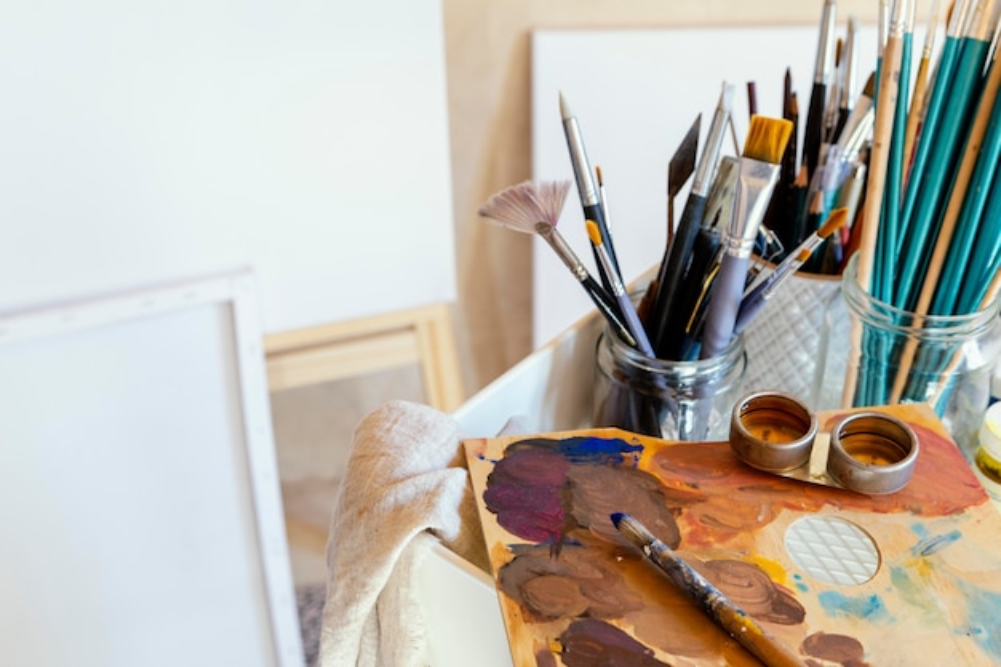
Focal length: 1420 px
**Question:** What's the straight distance from the glass jar with brushes at column 666, row 391 over to the brush metal ferrule at column 749, row 205?
**Answer:** 4.8 inches.

**Question:** At what distance from the camera does the paintbrush at column 686, row 231 appear?
**Answer:** 29.1 inches.

**Question:** Am I right that pixel column 544, row 394 is closer to the camera than the metal paint cup at column 872, row 453, or not?
**Answer:** No.

